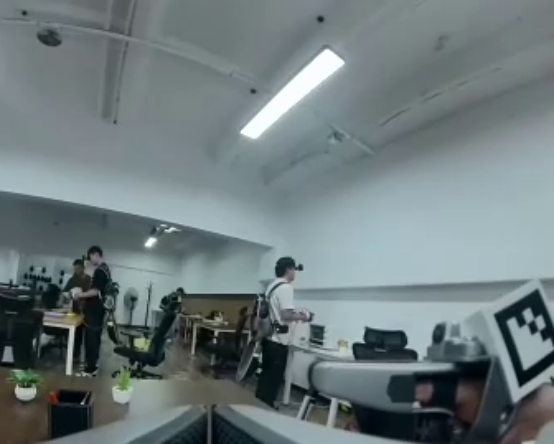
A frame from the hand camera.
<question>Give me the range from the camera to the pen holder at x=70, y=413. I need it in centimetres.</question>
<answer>28 cm.</answer>
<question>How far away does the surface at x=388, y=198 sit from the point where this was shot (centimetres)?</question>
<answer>300 cm.</answer>
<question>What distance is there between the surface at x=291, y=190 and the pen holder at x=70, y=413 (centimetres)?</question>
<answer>424 cm.</answer>
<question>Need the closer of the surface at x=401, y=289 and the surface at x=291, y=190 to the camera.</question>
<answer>The surface at x=401, y=289.</answer>
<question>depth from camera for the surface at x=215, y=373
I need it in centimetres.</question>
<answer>345 cm.</answer>
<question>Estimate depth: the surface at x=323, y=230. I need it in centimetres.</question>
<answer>361 cm.</answer>
